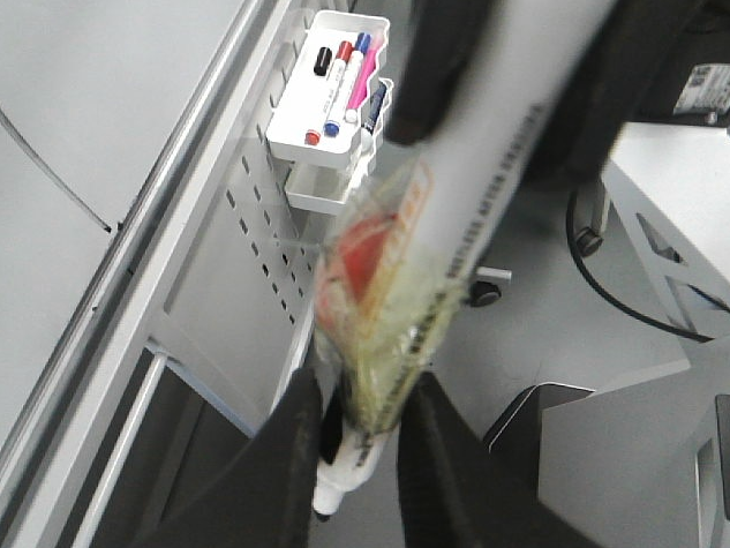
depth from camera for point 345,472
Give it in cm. I'd say 10.8 centimetres.
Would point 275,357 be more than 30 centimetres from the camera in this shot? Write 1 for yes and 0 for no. 1
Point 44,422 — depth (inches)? Estimated at 12.2 inches.
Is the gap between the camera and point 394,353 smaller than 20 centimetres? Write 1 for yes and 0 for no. 1
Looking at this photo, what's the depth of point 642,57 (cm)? Somewhere near 6.7 centimetres.
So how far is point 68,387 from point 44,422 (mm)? My estimate is 24 millimetres.
